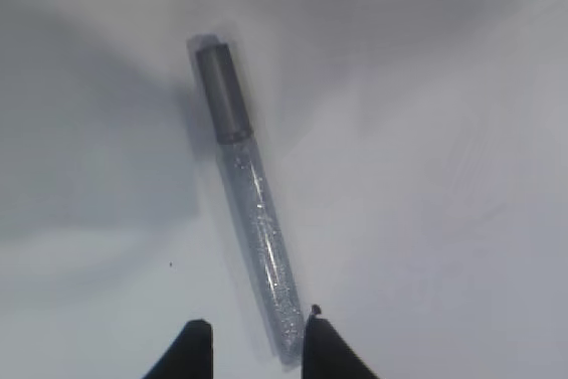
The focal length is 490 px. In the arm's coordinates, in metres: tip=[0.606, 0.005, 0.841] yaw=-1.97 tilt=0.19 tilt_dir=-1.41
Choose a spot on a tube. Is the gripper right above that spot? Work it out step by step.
Tube: pixel (246, 207)
Going straight down, the gripper lands at: (225, 256)
Error right in the image ≈ 0.008 m
Error up in the image ≈ 0.020 m
Image right, in the arm's axes = (cos(yaw), sin(yaw)) = (cos(-1.97), sin(-1.97)) = (-0.389, -0.921)
Image up, in the arm's axes = (-sin(yaw), cos(yaw)) = (0.921, -0.389)
Move = error right × image right + error up × image up = 0.008 × (-0.389, -0.921) + 0.020 × (0.921, -0.389) = (0.015, -0.015) m
Goal = tip + move = (0.606, 0.005) + (0.015, -0.015) = (0.621, -0.010) m
Length of the move = √(0.015² + (-0.015)²) = 0.021 m
Lined up (within 0.02 m)? 0.021 ≥ 0.02, so no
